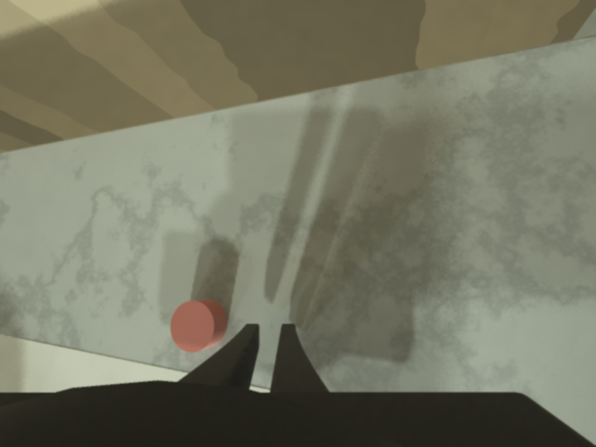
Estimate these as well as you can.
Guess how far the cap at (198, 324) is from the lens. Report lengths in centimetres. 15.2 cm
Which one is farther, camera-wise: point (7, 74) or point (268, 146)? Point (7, 74)
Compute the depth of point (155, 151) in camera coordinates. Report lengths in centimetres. 18.9 cm
